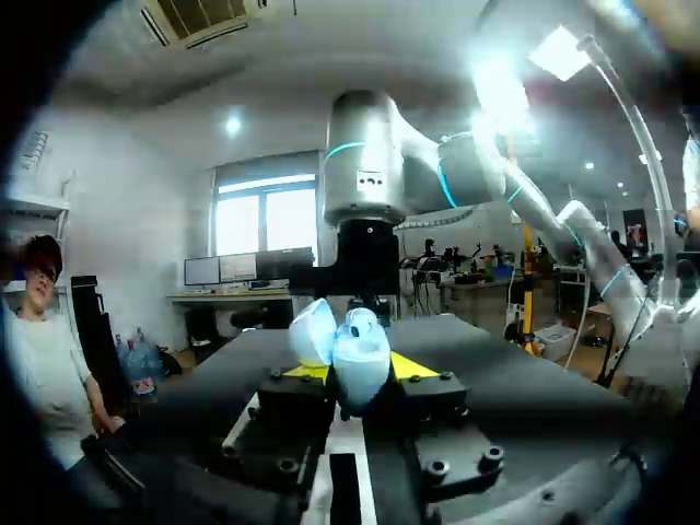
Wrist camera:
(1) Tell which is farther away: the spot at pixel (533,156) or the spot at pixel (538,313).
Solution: Farther: the spot at pixel (533,156)
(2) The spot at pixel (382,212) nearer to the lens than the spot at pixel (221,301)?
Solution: yes
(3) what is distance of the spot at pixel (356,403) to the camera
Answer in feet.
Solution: Depth: 0.3 ft.
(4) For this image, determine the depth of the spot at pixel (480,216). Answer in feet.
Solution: Close to 9.1 ft.
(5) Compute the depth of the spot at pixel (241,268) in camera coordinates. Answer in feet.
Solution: I'd say 7.8 ft.
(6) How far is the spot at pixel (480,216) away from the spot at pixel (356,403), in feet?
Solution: About 10.6 ft.
